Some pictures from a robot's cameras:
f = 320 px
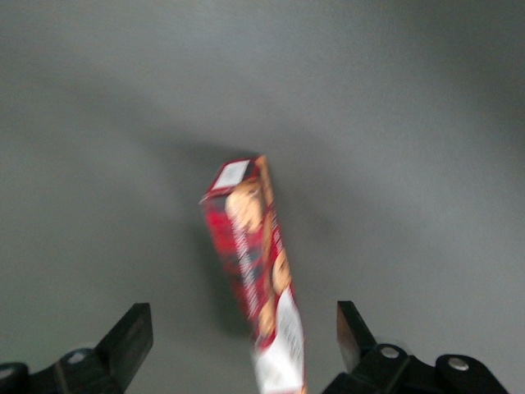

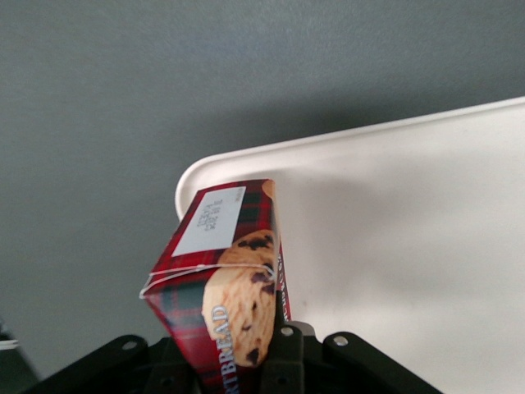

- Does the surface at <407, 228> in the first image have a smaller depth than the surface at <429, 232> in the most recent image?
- No
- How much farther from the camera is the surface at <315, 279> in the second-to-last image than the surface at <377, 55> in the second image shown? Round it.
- 18 centimetres
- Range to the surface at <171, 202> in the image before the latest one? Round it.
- 32 centimetres
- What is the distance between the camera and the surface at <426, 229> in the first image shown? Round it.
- 33 centimetres
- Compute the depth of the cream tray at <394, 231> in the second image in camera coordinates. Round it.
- 22 centimetres
